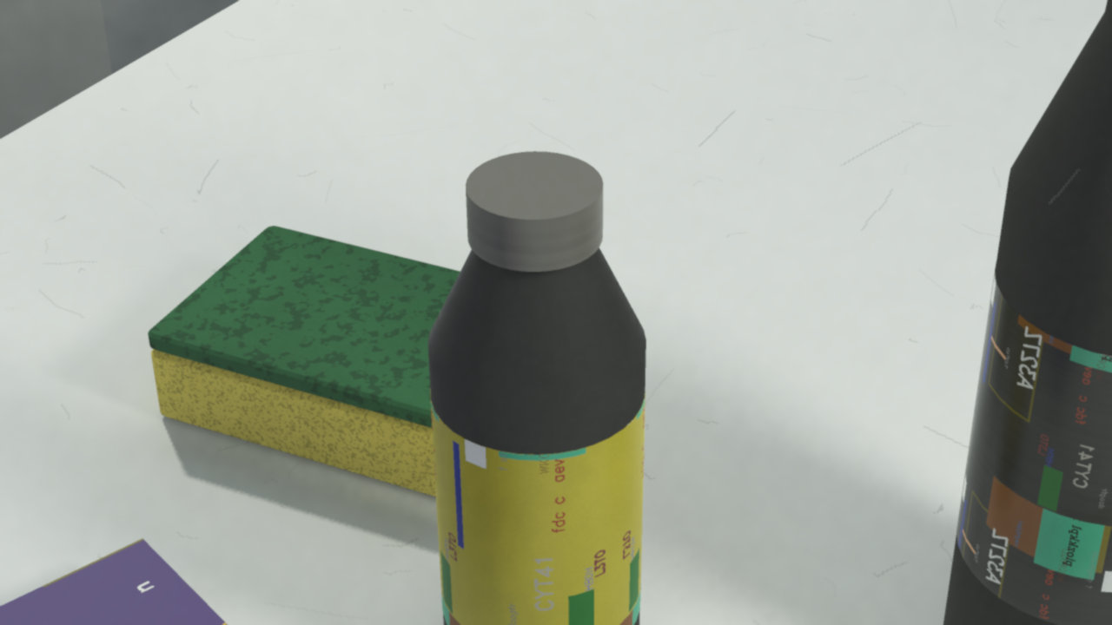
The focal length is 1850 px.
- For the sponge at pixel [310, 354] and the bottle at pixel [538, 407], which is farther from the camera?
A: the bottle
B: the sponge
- B
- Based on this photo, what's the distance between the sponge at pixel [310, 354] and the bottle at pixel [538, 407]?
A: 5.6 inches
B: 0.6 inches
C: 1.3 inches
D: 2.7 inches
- A
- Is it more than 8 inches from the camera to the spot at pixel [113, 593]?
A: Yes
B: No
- A
